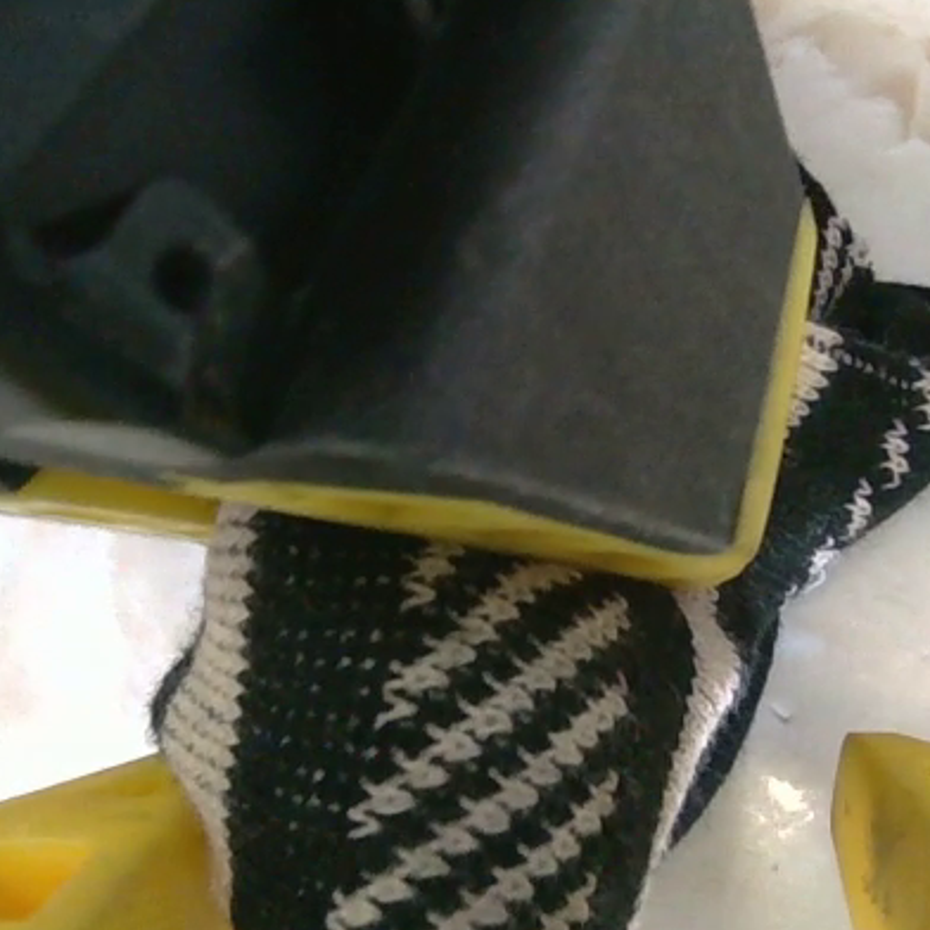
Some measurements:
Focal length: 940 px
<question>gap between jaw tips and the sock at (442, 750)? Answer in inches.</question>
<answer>Approx. 1.3 in</answer>
